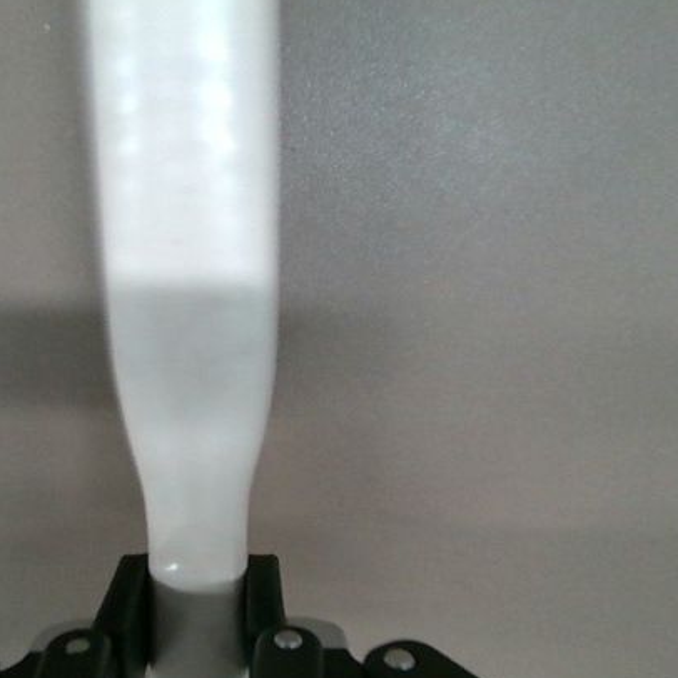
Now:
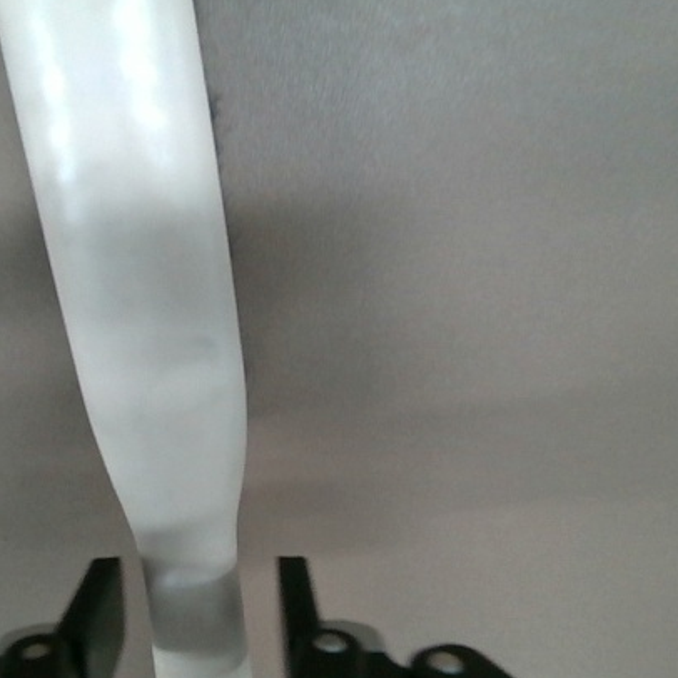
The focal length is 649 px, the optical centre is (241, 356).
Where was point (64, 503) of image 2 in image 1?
[73, 257]
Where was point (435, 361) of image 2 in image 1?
[510, 168]
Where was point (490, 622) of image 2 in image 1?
[506, 502]
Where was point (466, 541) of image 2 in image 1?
[501, 394]
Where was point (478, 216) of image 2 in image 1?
[586, 12]
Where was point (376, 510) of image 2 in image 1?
[412, 334]
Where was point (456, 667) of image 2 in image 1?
on the gripper
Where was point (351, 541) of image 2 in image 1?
[377, 369]
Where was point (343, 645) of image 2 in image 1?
on the gripper
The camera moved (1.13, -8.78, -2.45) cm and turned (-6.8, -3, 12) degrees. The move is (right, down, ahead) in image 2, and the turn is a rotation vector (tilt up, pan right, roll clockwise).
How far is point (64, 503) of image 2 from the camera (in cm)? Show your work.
In image 1: (73, 257)
Lens distortion: small
With the camera's turn undone = (73, 257) rotated by (6.8, 3, -12) degrees = (80, 213)
Parallax in y = 213 - 503 = -290 px
Pixels from centre = 213 - 356 = -143 px
Depth = (focal length · move down - pixels from centre · move ahead) / parallax = (649 · (-8.78) - (-143) · (-2.45)) / (-290) = (-5698.22 - 350.35) / (-290) = -6048.57 / (-290) = 20.9 cm
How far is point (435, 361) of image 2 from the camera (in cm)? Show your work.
In image 1: (510, 168)
Lens distortion: small
With the camera's turn undone = (510, 168) rotated by (6.8, 3, -12) degrees = (508, 16)
Parallax in y = 16 - 361 = -345 px
Pixels from centre = 16 - 356 = -340 px
Depth = (focal length · move down - pixels from centre · move ahead) / parallax = (649 · (-8.78) - (-340) · (-2.45)) / (-345) = (-5698.22 - 833) / (-345) = -6531.22 / (-345) = 18.9 cm
